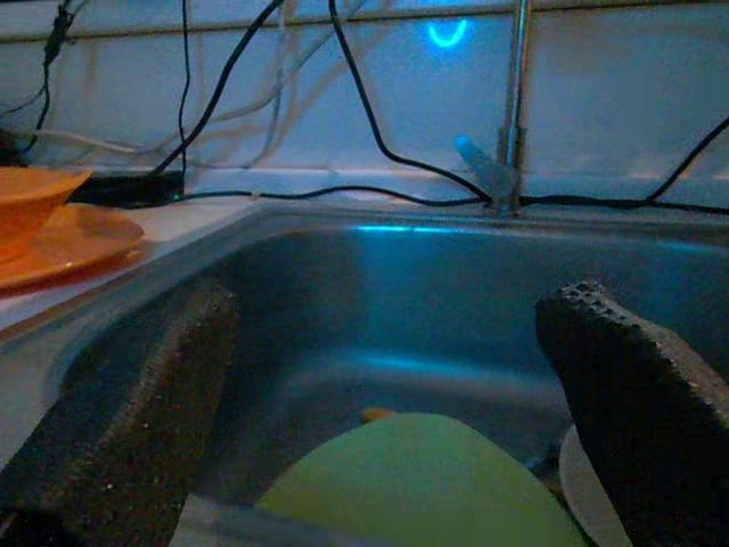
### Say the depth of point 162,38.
52.4 cm

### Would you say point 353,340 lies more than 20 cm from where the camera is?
Yes

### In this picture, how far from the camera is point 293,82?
51.1 cm

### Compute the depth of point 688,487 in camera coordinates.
6.3 cm

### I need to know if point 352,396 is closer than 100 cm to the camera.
Yes

